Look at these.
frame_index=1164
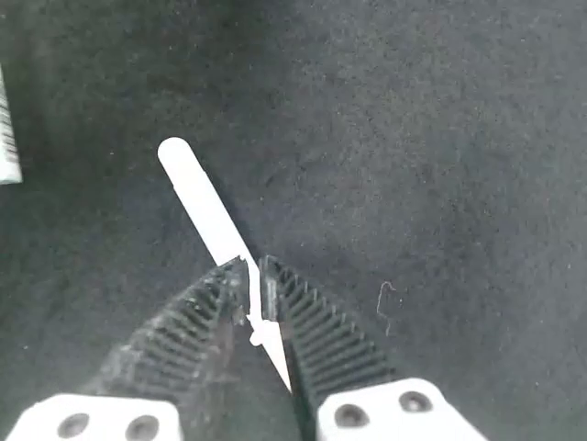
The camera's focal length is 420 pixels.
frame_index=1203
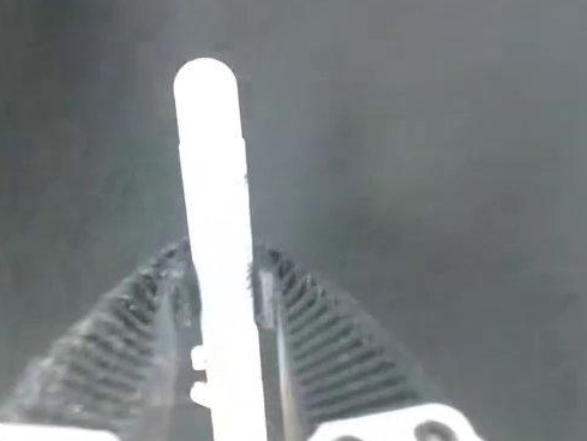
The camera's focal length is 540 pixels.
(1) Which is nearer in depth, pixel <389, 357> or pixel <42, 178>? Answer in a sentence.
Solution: Pixel <389, 357> is nearer the lens.
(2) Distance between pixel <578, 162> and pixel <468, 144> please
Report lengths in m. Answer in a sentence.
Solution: That's roughly 0.05 meters.
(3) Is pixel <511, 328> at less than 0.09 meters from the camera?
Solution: No.
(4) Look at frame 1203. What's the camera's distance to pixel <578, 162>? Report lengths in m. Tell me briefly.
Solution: About 0.23 meters.
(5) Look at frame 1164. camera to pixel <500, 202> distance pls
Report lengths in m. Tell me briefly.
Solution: Estimated at 0.18 meters.
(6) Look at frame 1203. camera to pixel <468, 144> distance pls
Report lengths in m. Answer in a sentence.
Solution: The camera is 0.21 meters from pixel <468, 144>.
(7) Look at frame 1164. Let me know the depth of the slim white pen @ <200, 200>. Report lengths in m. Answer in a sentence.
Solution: Its depth is about 0.16 meters.
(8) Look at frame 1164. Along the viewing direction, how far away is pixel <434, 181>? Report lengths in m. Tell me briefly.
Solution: Maybe 0.18 meters.
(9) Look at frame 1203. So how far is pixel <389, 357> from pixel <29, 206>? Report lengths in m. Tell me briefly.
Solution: ~0.14 meters
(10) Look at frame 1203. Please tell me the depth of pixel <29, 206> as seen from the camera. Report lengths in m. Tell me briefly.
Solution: Looks like 0.18 meters.
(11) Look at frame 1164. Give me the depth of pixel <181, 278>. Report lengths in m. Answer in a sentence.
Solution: It's 0.16 meters away.
